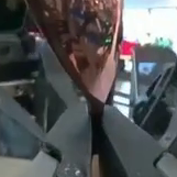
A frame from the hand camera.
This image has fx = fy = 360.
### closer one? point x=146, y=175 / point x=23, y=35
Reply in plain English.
Point x=146, y=175 is closer to the camera.

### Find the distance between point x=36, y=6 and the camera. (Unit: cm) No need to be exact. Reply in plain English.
Estimated at 9 cm.

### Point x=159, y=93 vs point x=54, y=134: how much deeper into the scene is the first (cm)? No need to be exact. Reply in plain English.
About 43 cm.

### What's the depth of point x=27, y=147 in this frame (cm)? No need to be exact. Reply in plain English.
Around 17 cm.

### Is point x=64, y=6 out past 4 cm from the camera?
Yes.

